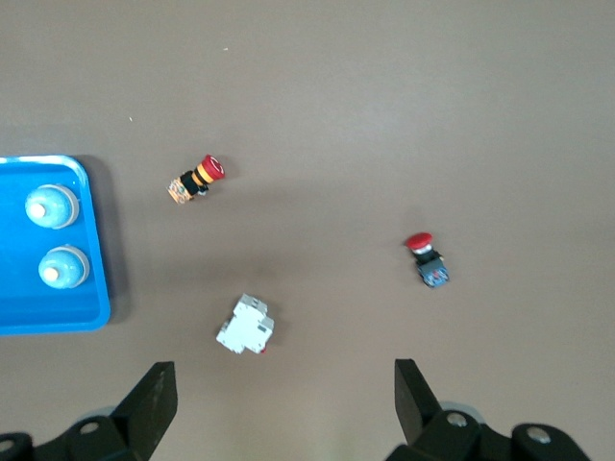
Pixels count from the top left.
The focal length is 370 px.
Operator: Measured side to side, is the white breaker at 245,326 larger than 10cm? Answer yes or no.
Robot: no
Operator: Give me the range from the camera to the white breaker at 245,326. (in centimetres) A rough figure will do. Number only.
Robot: 56
